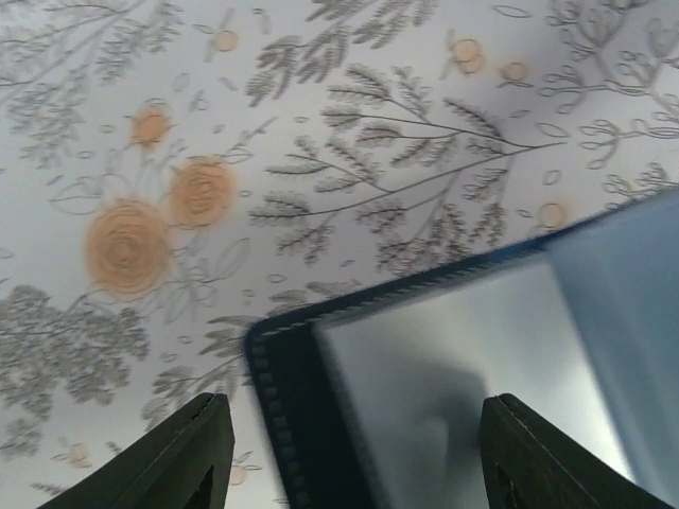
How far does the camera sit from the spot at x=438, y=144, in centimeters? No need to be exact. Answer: About 17 centimeters.
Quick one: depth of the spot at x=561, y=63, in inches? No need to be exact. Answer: The camera is 7 inches from the spot at x=561, y=63.
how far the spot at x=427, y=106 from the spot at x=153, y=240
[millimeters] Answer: Close to 126 millimeters.
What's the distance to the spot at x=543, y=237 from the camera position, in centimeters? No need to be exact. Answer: The spot at x=543, y=237 sits about 17 centimeters away.
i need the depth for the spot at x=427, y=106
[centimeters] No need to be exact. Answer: It's roughly 17 centimeters from the lens.
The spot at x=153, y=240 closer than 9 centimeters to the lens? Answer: nope
